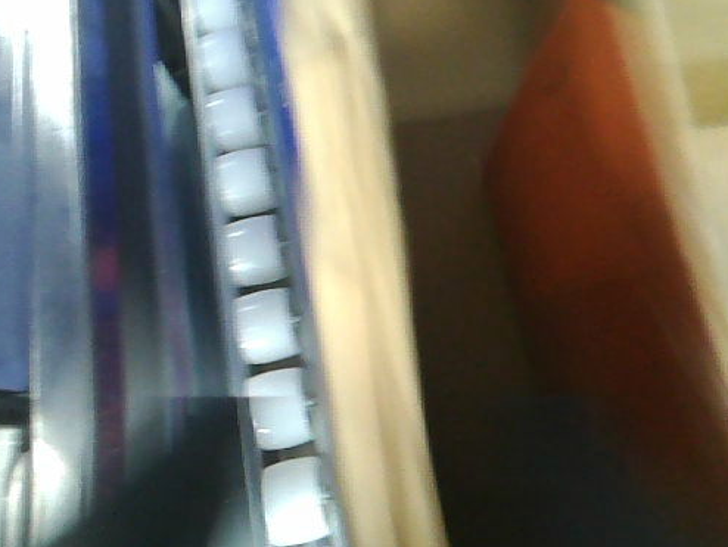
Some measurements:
the spot at (89, 375) depth estimate: 304 mm
point-to-point distance the spot at (529, 109)–the spot at (385, 422): 157 mm
the spot at (62, 55) depth estimate: 350 mm
more remote of the spot at (529, 109) and the spot at (323, 381): the spot at (529, 109)
the spot at (62, 55) distance from the spot at (89, 375): 157 mm
